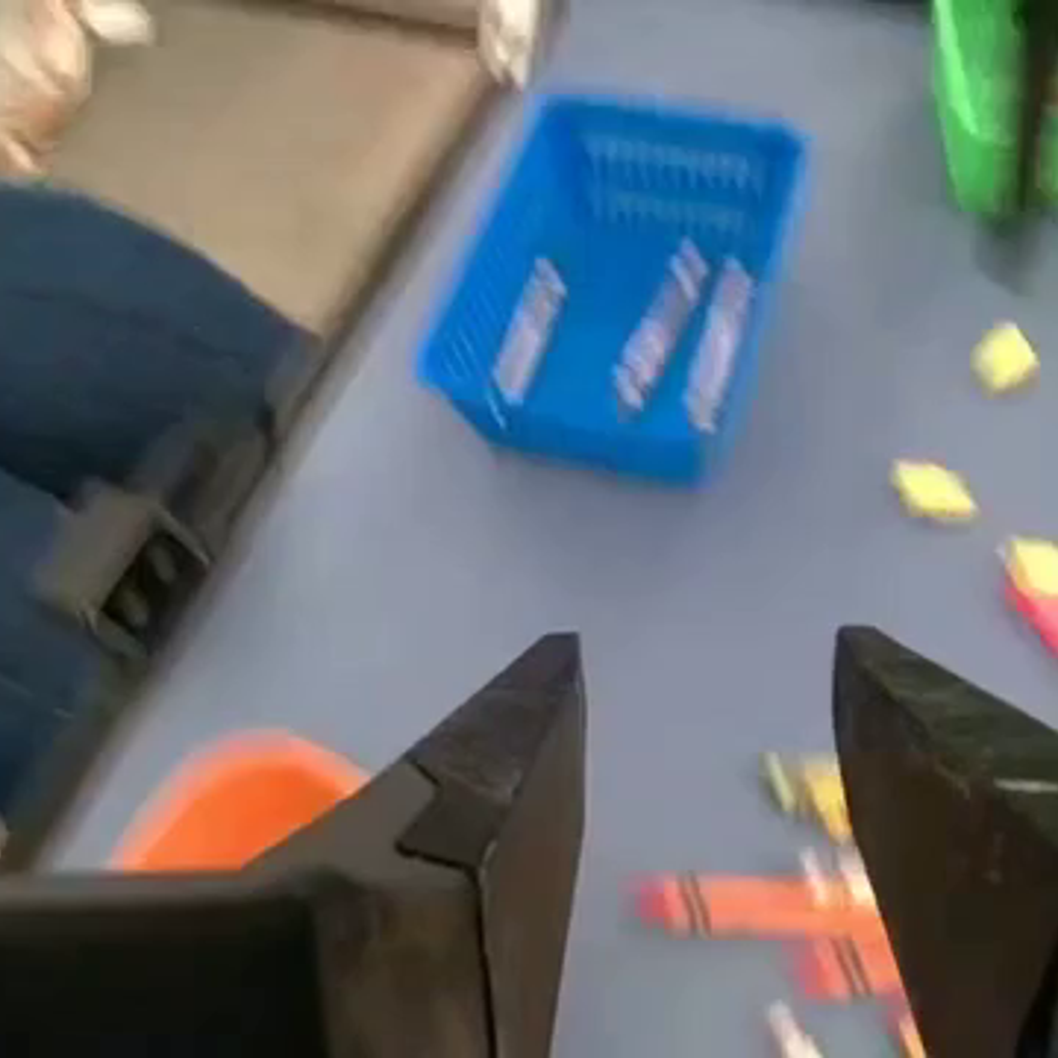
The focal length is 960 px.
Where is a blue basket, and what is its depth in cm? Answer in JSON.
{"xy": [639, 177], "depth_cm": 41.3}
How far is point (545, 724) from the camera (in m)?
0.08
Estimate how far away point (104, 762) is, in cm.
33.4
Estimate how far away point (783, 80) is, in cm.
47.5
